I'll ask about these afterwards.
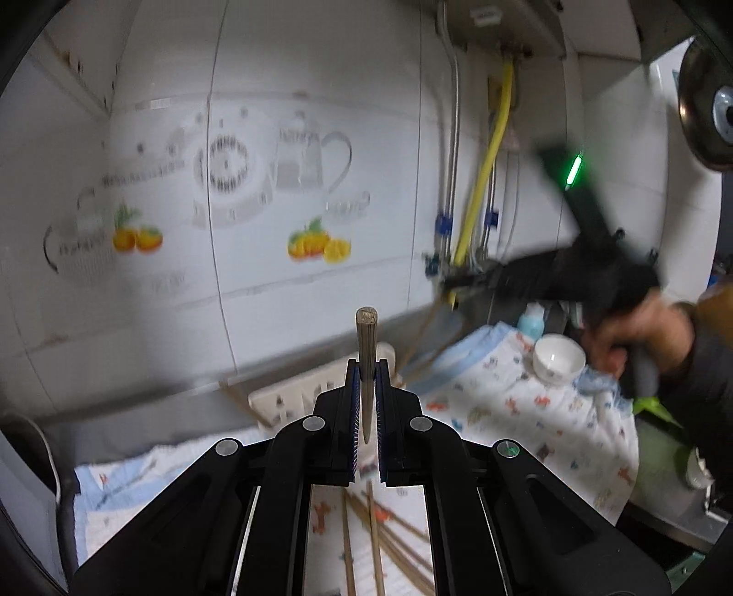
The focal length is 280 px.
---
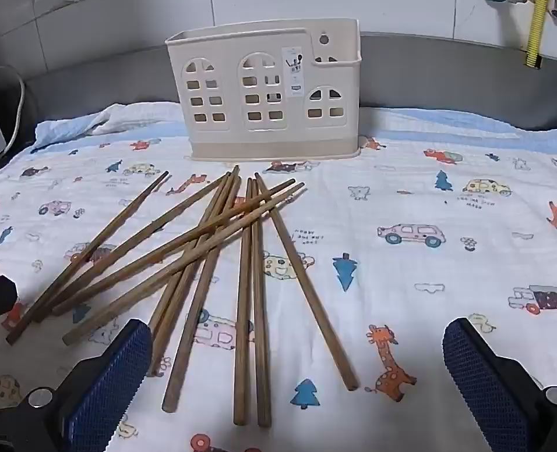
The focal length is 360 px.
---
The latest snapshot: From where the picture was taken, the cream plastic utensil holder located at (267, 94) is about 13.3 inches away.
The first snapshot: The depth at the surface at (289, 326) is 15.7 inches.
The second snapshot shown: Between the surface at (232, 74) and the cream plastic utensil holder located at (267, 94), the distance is 1.6 inches.
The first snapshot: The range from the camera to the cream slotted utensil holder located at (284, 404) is 12.2 inches.
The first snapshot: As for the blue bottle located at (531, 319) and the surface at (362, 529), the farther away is the blue bottle located at (531, 319).
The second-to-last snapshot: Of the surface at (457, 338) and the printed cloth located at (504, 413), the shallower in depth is the printed cloth located at (504, 413).
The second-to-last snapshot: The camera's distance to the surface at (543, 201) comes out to 21.6 inches.
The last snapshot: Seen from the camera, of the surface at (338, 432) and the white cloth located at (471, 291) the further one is the white cloth located at (471, 291).
